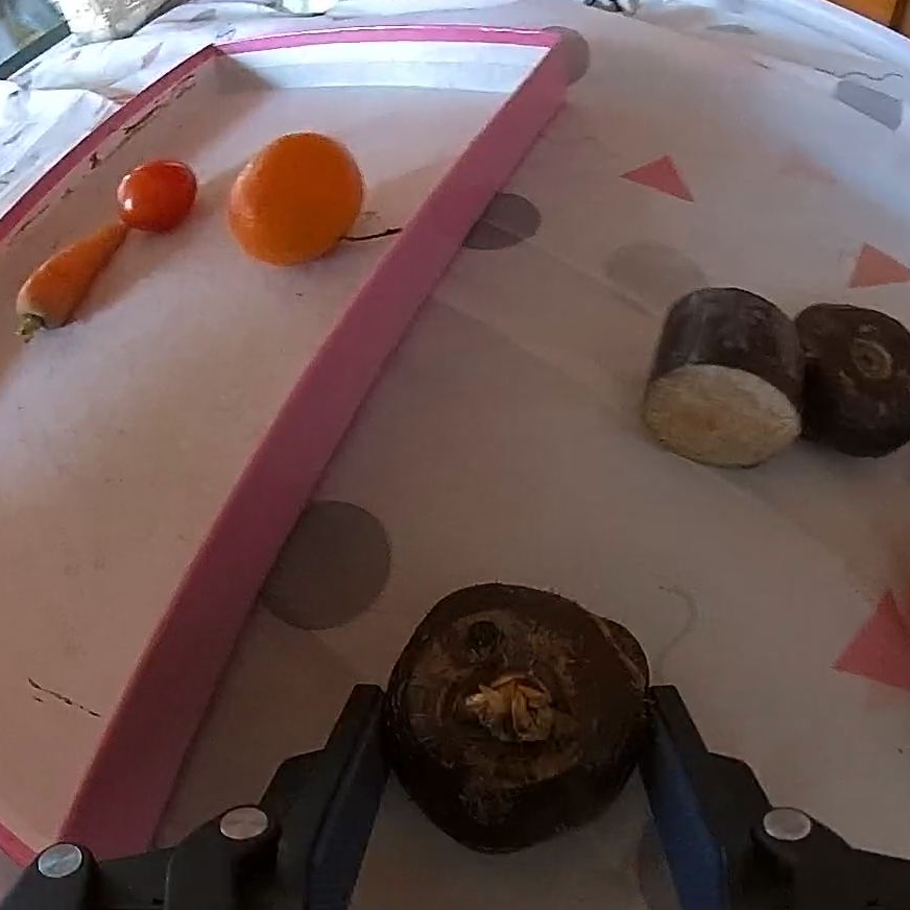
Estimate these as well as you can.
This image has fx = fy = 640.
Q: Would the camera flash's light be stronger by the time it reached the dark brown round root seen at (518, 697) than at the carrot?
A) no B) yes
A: B
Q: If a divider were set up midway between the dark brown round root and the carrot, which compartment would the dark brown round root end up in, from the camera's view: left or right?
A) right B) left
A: A
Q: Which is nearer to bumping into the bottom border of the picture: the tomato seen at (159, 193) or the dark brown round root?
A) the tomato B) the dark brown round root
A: B
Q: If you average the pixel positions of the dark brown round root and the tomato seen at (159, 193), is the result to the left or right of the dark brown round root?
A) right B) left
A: B
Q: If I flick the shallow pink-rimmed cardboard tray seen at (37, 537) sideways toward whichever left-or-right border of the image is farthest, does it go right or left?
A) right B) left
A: A
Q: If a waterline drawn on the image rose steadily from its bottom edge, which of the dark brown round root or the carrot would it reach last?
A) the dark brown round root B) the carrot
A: B
